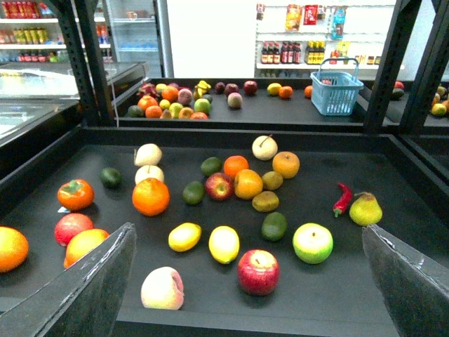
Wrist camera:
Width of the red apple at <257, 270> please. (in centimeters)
Approximately 7.9 cm.
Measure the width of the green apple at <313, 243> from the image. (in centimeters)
Approximately 8.3 cm.
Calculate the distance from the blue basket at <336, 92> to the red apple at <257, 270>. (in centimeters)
Approximately 110.9 cm.
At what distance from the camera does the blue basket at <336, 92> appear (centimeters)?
Approximately 134.0 cm.
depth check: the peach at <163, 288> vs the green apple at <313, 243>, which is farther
The green apple.
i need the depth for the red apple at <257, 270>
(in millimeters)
Approximately 515 mm.
